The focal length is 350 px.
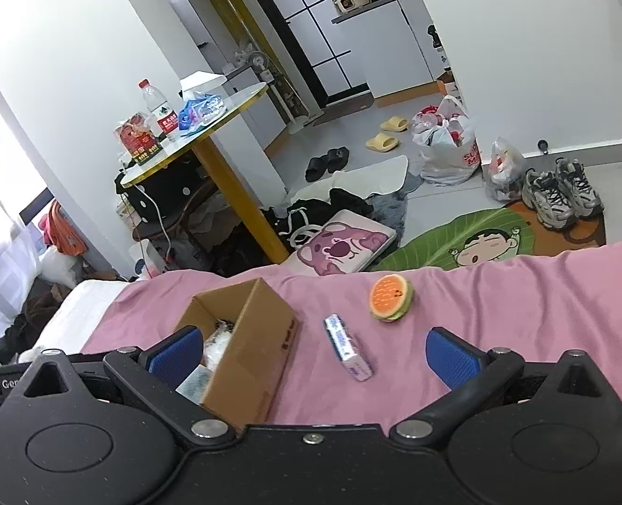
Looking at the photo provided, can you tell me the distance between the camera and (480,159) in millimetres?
1203

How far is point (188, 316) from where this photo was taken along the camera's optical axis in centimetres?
49.6

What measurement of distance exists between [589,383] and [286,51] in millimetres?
3231

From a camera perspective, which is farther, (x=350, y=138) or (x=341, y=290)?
(x=350, y=138)

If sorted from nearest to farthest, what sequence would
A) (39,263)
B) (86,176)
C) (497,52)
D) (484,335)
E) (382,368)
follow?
1. (484,335)
2. (382,368)
3. (497,52)
4. (86,176)
5. (39,263)

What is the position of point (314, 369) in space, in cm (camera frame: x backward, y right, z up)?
(-41.0, 0.5, -14.4)

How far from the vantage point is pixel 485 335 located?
1.046 feet

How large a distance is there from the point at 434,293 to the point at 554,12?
1.019 metres

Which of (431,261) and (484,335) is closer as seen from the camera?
(484,335)

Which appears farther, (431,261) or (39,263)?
(39,263)

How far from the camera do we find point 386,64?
6.907ft

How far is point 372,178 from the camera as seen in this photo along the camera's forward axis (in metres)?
1.620

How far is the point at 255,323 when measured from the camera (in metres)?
0.403

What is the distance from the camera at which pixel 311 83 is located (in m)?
2.909

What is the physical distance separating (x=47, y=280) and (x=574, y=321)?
2868mm

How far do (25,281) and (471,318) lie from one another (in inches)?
111.59

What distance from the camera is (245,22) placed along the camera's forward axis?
2.550 m

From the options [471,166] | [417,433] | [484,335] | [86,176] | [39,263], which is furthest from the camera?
[39,263]

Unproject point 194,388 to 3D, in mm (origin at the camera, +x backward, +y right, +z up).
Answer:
(-367, -136, -159)

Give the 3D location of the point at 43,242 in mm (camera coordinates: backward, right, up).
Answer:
(-2106, -2082, 64)

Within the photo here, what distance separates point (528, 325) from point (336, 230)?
0.978m

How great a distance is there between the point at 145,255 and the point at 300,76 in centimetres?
228.3

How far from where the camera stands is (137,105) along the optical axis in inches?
58.52
